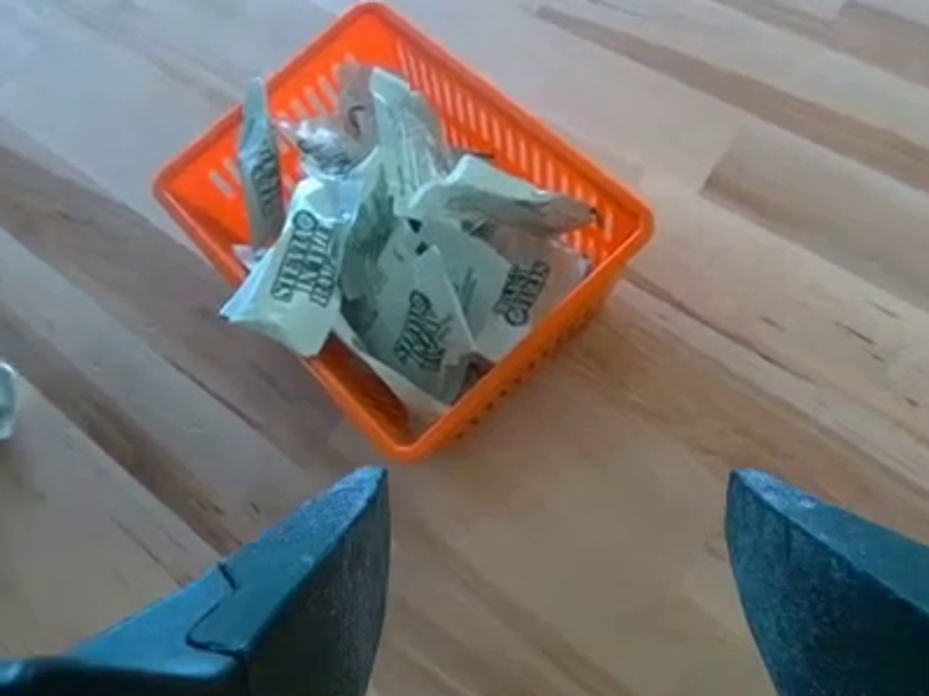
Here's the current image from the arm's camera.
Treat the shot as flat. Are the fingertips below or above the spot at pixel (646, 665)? above
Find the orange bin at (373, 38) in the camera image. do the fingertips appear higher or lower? lower
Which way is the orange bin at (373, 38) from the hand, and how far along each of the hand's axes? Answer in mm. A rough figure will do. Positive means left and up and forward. 60, 73, 226
